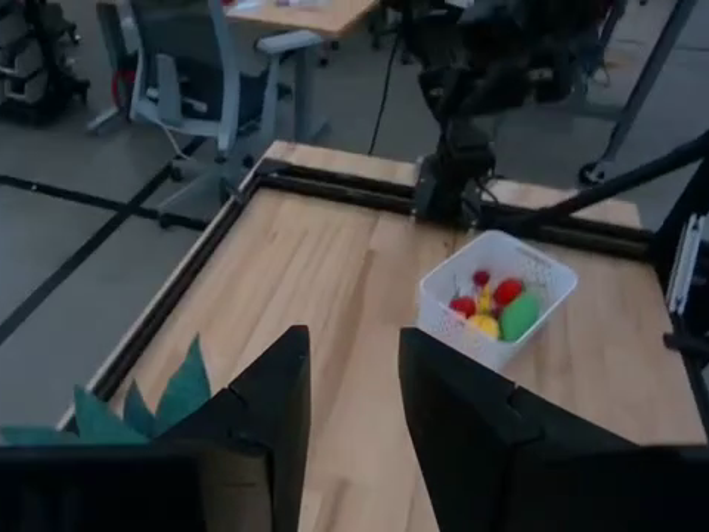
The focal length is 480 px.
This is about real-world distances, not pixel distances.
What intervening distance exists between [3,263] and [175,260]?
766 mm

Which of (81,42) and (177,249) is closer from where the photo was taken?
(177,249)

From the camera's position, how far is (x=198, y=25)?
1.71 metres

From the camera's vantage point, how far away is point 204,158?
8.996 ft

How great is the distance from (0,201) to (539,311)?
2661mm

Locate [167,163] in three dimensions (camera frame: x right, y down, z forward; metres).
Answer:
(-1.081, -0.594, 2.679)

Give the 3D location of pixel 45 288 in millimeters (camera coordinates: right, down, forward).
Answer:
(-1313, 97, 1908)

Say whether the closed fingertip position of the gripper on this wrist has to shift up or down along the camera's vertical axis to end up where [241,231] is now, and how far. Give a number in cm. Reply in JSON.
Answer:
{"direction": "up", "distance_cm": 8.3}

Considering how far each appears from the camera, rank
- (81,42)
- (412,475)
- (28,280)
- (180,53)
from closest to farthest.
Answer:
(412,475)
(180,53)
(28,280)
(81,42)

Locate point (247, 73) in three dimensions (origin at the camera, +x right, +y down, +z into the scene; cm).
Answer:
(-47.0, -84.2, 205.7)

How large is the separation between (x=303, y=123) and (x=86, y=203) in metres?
1.25

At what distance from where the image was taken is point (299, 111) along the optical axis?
105.01 inches

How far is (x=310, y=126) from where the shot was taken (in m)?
2.97

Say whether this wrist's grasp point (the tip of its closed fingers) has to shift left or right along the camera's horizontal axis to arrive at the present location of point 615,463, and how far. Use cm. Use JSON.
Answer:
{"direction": "right", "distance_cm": 2.3}

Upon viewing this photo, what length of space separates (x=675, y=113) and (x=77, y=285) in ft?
12.06

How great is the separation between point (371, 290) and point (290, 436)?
0.70 metres

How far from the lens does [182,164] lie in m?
2.60

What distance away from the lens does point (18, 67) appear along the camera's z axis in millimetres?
2657

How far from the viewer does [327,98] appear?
3490 millimetres

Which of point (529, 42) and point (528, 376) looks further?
point (528, 376)

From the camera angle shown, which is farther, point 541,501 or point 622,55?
point 622,55

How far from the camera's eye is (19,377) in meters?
1.59

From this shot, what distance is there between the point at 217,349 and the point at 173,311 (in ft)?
0.34

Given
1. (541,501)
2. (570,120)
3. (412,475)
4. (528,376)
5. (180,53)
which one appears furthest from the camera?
(570,120)

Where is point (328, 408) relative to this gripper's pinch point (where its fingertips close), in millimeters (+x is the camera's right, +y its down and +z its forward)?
(-34, 162, 500)

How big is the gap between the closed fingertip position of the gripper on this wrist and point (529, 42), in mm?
584

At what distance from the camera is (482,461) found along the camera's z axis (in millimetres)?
69
